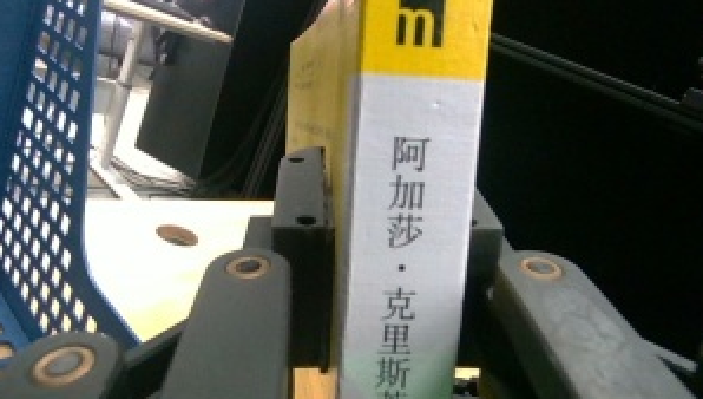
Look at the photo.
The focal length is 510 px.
Does point column 501, row 194 appear deeper in the image than point column 536, row 383? (Y/N) Y.
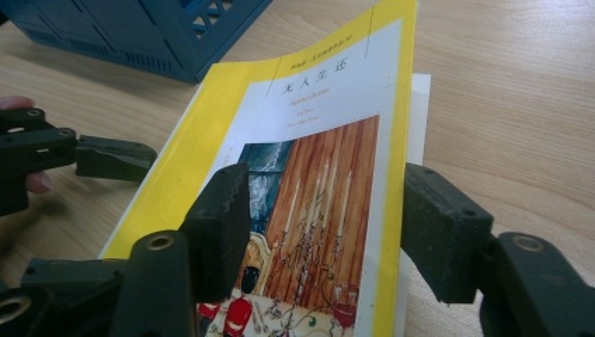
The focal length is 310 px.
Does point column 508, row 308 appear deeper in the image than point column 545, row 236? (Y/N) N.
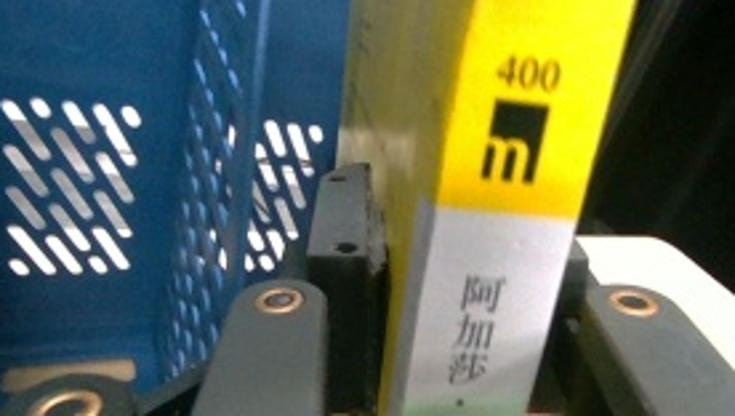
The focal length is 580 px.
Does point column 688, row 244 appear deeper in the image than point column 310, row 372? (Y/N) Y.
